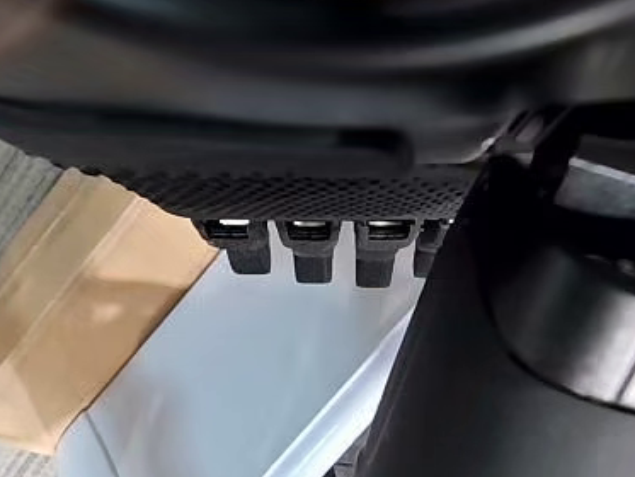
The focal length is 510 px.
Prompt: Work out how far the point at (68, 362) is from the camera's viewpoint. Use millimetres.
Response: Roughly 501 millimetres.

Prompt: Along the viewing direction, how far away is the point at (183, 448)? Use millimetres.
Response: Roughly 345 millimetres.

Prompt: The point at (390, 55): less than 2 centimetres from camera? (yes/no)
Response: No.

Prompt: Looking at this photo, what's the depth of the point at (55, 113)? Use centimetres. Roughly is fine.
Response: Roughly 6 centimetres.

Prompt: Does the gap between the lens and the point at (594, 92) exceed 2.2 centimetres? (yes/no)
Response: Yes.

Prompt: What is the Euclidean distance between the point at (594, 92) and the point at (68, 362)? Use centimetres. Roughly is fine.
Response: Roughly 54 centimetres.

